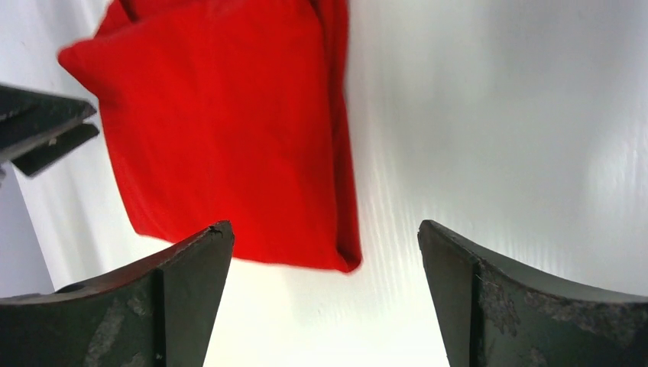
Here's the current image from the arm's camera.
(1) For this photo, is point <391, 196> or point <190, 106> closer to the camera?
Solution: point <391, 196>
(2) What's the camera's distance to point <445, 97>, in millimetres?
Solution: 185mm
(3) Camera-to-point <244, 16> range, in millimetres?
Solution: 203mm
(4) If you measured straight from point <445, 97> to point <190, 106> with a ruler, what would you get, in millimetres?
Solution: 192mm
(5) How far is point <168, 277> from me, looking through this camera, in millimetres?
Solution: 89mm
